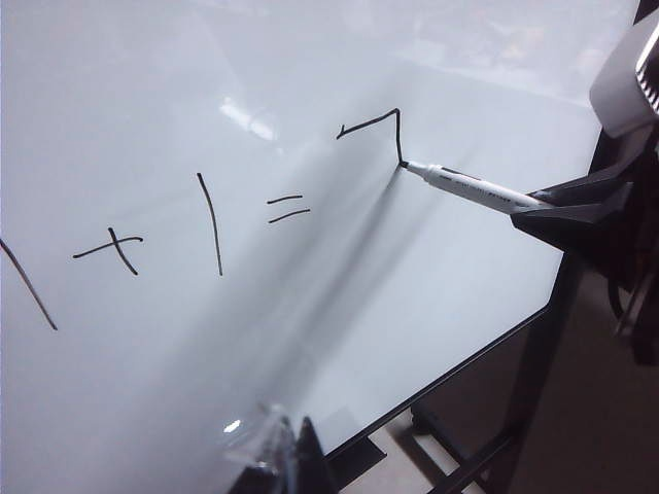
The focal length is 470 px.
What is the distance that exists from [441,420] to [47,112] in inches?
46.95

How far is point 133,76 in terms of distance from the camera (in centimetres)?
21.4

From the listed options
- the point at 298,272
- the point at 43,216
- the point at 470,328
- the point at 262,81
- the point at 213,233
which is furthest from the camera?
the point at 470,328

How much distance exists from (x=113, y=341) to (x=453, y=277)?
0.31 m

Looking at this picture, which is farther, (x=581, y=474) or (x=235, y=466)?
(x=581, y=474)

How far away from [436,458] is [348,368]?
903 mm

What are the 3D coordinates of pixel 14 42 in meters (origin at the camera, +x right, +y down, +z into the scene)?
(-0.128, -0.081, 0.184)

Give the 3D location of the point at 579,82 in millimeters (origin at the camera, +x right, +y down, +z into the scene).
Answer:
(216, -149, 422)

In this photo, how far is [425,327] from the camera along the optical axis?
48.0cm

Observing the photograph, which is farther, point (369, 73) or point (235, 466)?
point (235, 466)

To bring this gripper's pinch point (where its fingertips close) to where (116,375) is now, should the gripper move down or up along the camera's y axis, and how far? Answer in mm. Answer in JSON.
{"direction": "down", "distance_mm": 39}

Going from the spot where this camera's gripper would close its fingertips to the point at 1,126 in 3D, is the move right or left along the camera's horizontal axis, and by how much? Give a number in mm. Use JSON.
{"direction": "left", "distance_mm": 130}

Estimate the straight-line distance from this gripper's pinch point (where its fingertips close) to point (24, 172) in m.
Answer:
0.18

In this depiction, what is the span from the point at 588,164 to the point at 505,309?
18.9 centimetres

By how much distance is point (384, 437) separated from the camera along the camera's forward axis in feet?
4.11

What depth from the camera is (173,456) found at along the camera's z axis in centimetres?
34.9

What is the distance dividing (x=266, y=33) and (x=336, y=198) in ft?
0.38

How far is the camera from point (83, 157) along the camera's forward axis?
0.715ft

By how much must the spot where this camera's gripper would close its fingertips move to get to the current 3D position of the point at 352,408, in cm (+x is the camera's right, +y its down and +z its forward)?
(2.4, 12.3, 37.6)

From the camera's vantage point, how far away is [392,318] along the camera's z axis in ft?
1.43

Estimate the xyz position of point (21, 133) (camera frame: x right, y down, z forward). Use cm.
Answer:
(-13.5, -4.9, 19.9)

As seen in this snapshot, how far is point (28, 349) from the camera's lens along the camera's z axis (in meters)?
0.24

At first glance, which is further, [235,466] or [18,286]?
[235,466]

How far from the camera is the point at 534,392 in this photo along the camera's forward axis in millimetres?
791

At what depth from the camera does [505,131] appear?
39.5cm

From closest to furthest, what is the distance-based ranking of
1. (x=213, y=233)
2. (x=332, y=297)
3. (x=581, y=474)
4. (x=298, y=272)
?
(x=213, y=233), (x=298, y=272), (x=332, y=297), (x=581, y=474)
